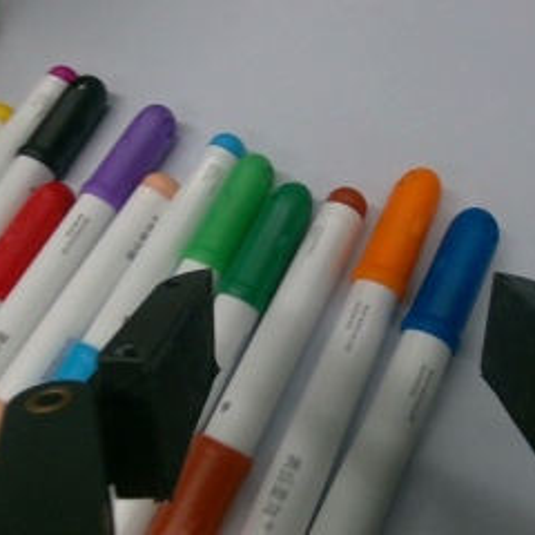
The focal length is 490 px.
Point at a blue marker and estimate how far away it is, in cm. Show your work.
Pixel: (429, 324)
Edge pixels: (389, 368), (436, 389)
Size in the image = sqrt((436 - 389)^2 + (389 - 368)^2) = 51 px
Physical size: about 1.4 cm
Depth = focal length * physical size / size in the image = 490 * 1.4 / 51 = 13.5 cm
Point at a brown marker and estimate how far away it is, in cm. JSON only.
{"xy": [270, 368], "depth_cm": 14.0}
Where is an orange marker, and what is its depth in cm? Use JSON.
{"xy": [366, 310], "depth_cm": 14.3}
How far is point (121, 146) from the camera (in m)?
0.18
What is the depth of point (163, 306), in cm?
8.2
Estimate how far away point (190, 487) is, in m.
0.13
